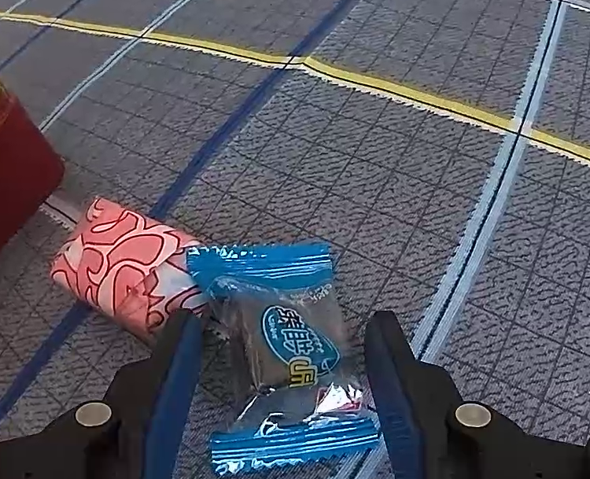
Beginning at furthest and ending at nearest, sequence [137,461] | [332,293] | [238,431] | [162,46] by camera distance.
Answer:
[162,46] > [332,293] > [238,431] > [137,461]

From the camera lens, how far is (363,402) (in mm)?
113

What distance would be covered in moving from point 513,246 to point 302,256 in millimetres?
64

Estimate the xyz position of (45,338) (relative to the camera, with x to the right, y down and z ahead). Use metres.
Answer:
(-0.086, 0.036, 0.150)

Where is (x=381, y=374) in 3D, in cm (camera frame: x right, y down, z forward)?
(1.9, 2.9, 10.1)

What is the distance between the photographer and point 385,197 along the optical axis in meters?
0.156

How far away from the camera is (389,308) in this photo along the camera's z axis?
13.5cm

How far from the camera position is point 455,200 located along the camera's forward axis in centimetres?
15.0

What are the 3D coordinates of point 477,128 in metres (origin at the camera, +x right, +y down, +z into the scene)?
(0.066, -0.039, 0.164)

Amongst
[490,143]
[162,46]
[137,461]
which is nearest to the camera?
[137,461]

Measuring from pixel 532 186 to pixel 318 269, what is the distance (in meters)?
0.078

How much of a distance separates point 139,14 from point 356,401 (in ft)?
0.851

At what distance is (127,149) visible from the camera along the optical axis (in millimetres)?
193

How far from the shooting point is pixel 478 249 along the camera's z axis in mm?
139

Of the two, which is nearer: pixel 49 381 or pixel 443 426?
pixel 443 426

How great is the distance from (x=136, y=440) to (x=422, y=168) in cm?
12.4

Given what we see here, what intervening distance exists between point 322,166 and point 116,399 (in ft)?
0.364

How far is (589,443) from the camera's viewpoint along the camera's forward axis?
0.225 ft

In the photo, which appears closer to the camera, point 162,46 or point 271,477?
point 271,477

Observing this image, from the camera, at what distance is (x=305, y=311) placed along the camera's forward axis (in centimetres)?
12.0

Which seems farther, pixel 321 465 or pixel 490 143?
pixel 490 143

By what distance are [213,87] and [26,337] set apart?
13.1 cm

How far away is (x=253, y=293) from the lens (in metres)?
0.121
